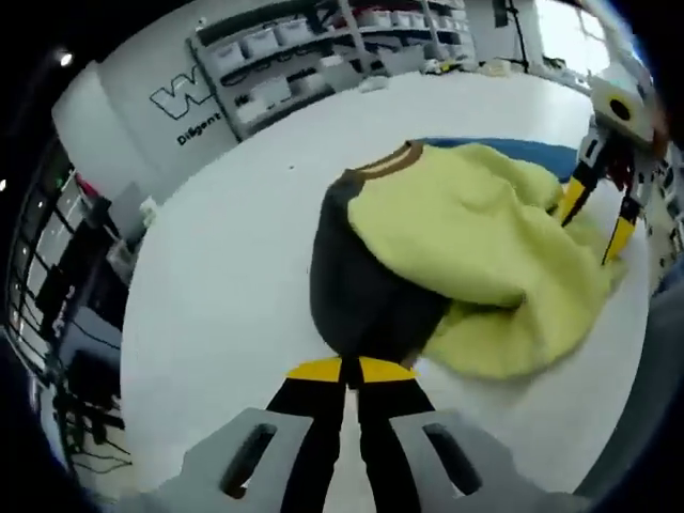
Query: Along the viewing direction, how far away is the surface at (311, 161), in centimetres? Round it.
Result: Close to 40cm.
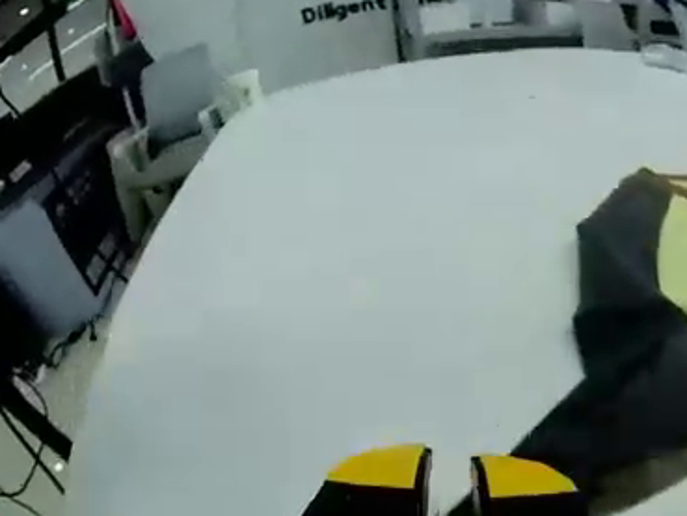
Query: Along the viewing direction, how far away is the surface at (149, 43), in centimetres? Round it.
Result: Close to 195cm.
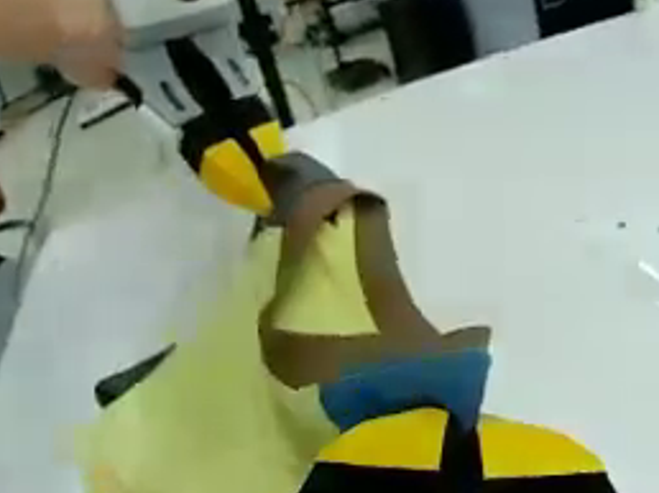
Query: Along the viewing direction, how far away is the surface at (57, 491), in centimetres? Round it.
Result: Close to 33cm.
